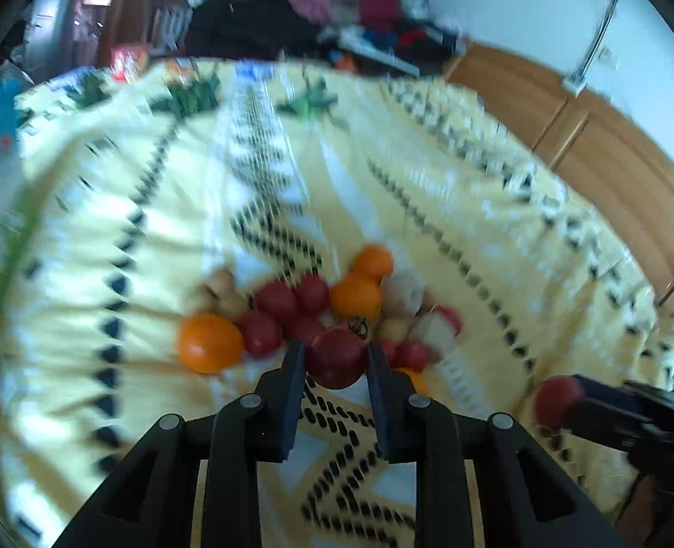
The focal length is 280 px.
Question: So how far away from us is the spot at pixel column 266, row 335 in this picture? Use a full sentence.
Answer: From the lens, the spot at pixel column 266, row 335 is about 16.5 cm away.

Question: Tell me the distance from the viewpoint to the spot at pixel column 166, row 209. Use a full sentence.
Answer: Measured from the camera, the spot at pixel column 166, row 209 is 20.5 cm away.

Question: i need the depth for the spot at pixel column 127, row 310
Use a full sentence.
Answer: Measured from the camera, the spot at pixel column 127, row 310 is 14.2 cm away.

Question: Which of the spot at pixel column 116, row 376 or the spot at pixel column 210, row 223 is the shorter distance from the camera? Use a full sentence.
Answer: In the depth comparison of the spot at pixel column 116, row 376 and the spot at pixel column 210, row 223, the closer one is the spot at pixel column 116, row 376.

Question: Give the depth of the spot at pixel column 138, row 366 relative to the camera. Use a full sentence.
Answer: The picture puts the spot at pixel column 138, row 366 at a depth of 12.4 cm.

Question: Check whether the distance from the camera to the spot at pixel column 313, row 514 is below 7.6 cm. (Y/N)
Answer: N

